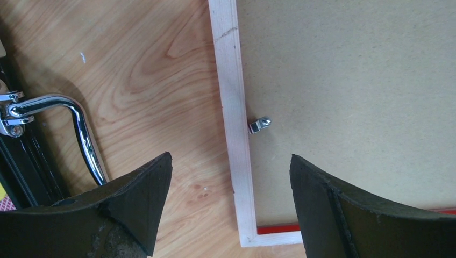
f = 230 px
Q: Advance the TCP 0.6 inches along its approach direction: would it remain short of the small metal clip at pixel 262,123?
A: yes
Q: is the small metal clip at pixel 262,123 more right than the gripper fingers
A: yes
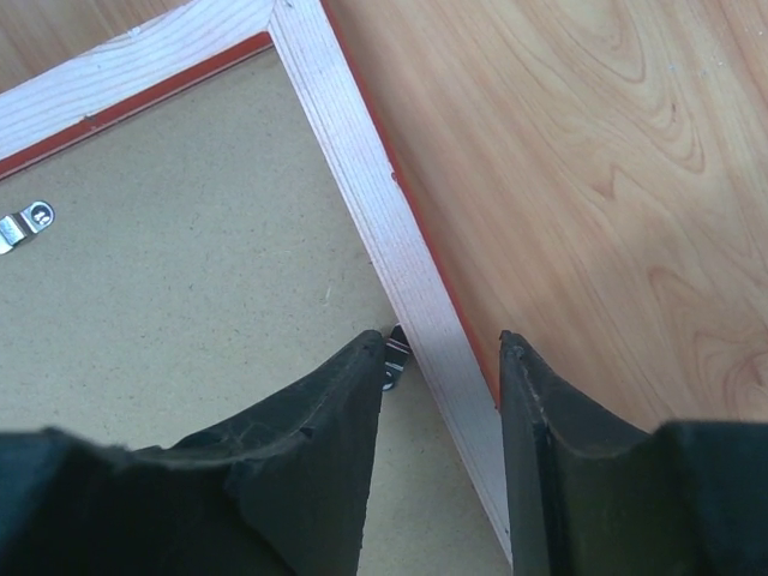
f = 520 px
Q: Advance the TCP 0.5 inches along its approach direction: would it remain short of the small metal clip at pixel 22,225?
A: yes
Q: is the small metal clip at pixel 22,225 more right than the gripper fingers
A: no
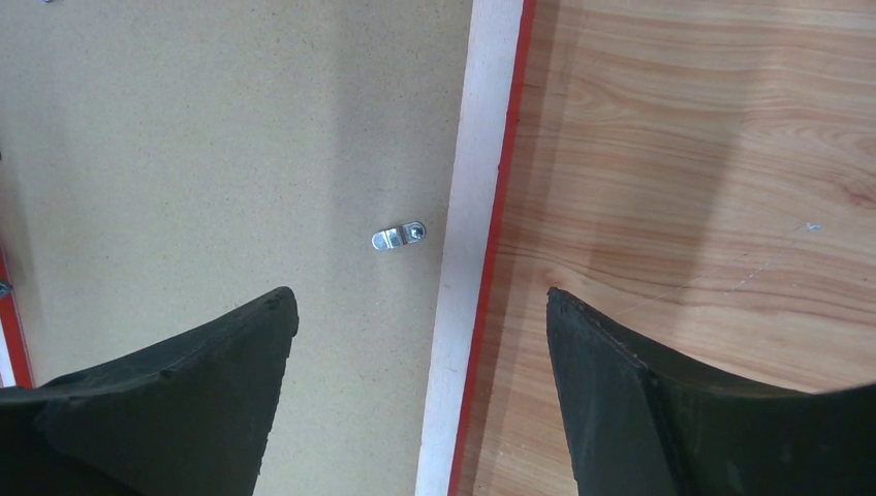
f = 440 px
Q: Advance the TCP 0.7 inches along its approach direction: would it remain short of the small metal clip at pixel 390,238?
A: yes
Q: is the small metal clip at pixel 390,238 more right than the gripper fingers
A: no
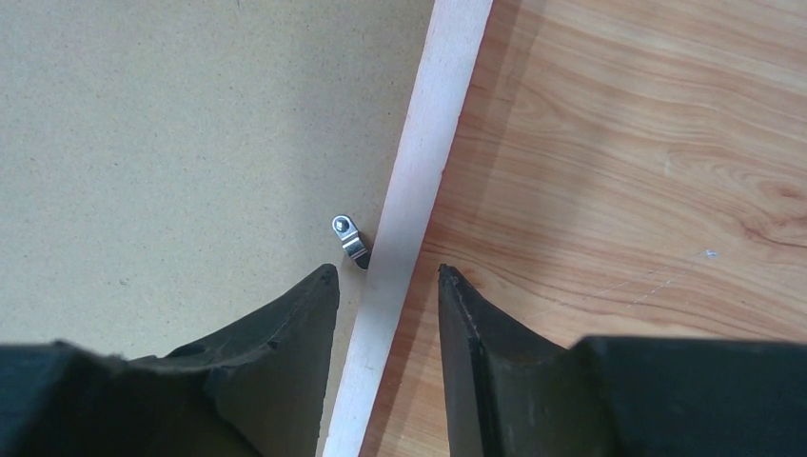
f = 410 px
Q: is the board at pixel 618,221 more right than the gripper fingers
A: yes
